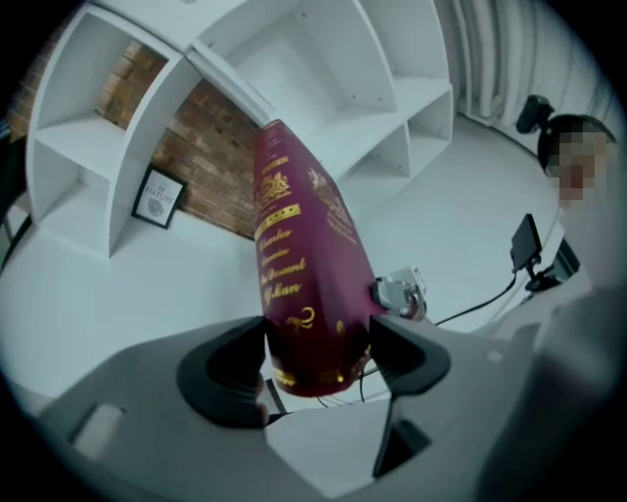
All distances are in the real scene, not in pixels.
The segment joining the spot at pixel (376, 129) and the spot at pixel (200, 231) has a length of 74.2 centimetres.
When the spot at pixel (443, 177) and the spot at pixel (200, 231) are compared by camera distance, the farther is the spot at pixel (443, 177).
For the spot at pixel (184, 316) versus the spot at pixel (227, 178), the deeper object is the spot at pixel (227, 178).
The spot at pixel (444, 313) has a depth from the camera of 54.5 centimetres.
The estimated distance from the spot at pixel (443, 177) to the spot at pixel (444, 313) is 76.8 centimetres.
